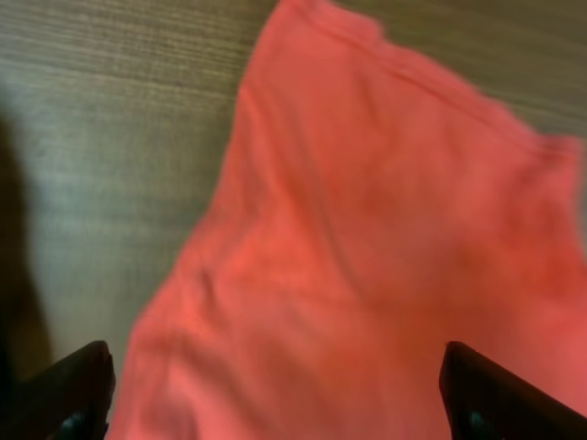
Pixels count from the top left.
Query: In this picture, how far from the camera is the red T-shirt at [379, 245]? No need to be exact. Don't use digits.
Result: twenty-one centimetres
Query: How far away from the viewer does the point at [229, 320] sit? No need to be exact. Don't use digits.
Result: nineteen centimetres
Query: Compared with the point at [217, 408], is the point at [568, 381] farther from the camera? Write 1 for yes and 0 for no.
Result: 1
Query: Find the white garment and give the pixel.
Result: no white garment in this image
